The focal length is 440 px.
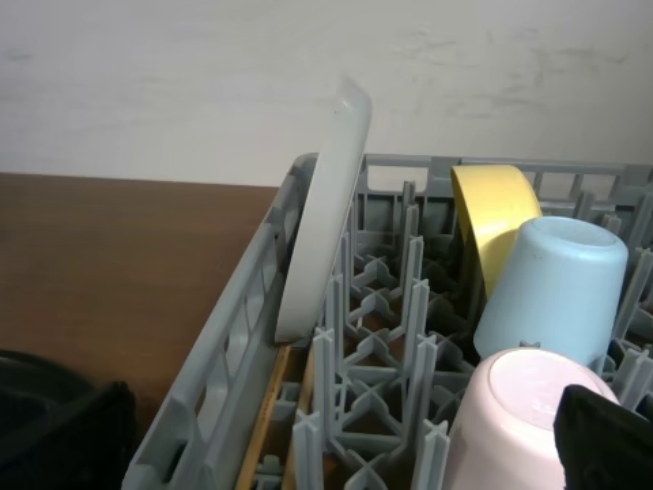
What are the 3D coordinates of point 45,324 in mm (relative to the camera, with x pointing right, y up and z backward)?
(-245, -69, -391)

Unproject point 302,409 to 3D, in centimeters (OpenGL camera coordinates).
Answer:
(-1.5, -10.5, -28.2)

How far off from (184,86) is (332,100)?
20.3cm

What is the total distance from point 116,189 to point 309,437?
1.919ft

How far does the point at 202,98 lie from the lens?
608mm

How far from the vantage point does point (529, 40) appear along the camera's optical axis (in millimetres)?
512

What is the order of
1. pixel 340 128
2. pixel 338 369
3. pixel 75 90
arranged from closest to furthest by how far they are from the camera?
pixel 340 128, pixel 338 369, pixel 75 90

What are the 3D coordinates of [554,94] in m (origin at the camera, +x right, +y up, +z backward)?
(0.283, 0.187, -0.535)

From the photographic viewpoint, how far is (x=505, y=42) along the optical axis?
517 mm

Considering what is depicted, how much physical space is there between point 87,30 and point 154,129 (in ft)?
0.48

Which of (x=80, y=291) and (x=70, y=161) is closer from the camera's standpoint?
(x=80, y=291)

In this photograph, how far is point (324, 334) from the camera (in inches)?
8.98

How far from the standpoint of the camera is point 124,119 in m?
0.64

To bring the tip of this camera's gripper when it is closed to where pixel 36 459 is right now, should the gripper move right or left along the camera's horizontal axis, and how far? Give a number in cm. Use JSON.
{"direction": "left", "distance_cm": 4.7}

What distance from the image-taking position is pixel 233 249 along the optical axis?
1.647ft

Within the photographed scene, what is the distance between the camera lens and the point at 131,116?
636 millimetres

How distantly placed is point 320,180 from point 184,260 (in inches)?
11.73

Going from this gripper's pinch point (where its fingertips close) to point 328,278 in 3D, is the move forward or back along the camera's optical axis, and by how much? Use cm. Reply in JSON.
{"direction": "forward", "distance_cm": 15.0}

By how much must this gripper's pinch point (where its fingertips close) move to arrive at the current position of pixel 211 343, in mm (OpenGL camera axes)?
(-59, -14, -123)

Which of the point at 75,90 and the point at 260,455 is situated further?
the point at 75,90

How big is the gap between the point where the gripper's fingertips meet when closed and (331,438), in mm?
184

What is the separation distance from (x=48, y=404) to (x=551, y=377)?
0.32 metres

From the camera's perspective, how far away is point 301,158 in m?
0.46

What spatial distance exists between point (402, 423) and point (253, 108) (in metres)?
0.47

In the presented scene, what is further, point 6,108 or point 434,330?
point 6,108

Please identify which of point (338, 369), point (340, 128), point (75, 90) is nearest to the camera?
point (340, 128)

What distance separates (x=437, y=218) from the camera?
47.5cm
